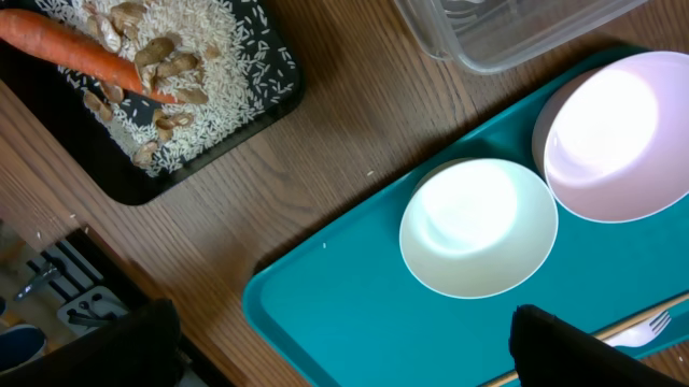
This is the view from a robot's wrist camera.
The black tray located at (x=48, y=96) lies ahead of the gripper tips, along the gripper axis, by 8.3 in.
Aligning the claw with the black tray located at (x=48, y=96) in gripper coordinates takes 9.4 in left and 0.8 in up.
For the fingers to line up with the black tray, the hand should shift 9.4 in left.
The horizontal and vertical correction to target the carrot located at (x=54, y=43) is 8.3 in left and 2.4 in up.
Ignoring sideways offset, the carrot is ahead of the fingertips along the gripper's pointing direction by 8.0 in.
